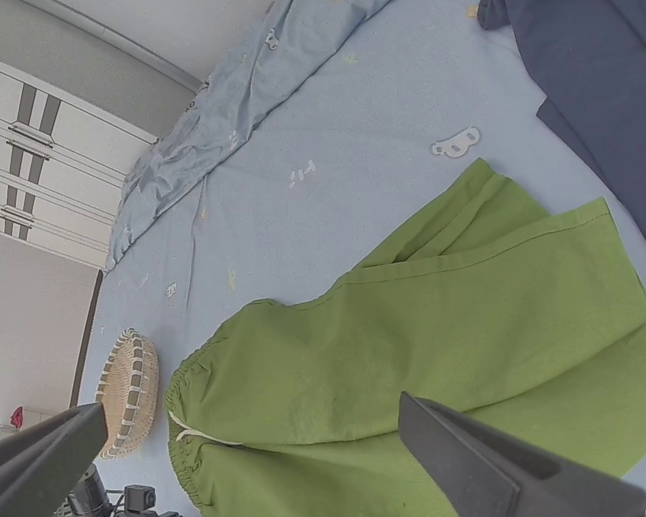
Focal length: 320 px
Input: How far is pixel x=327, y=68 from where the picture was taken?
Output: The depth is 0.519 meters.
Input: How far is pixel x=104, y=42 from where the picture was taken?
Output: The depth is 1.140 meters.
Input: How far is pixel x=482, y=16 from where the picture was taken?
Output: The depth is 0.310 meters.
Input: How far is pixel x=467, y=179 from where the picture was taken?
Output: The depth is 0.281 meters.
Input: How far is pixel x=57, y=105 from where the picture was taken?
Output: The depth is 0.932 meters.
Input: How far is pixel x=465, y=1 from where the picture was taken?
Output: The depth is 0.346 meters.
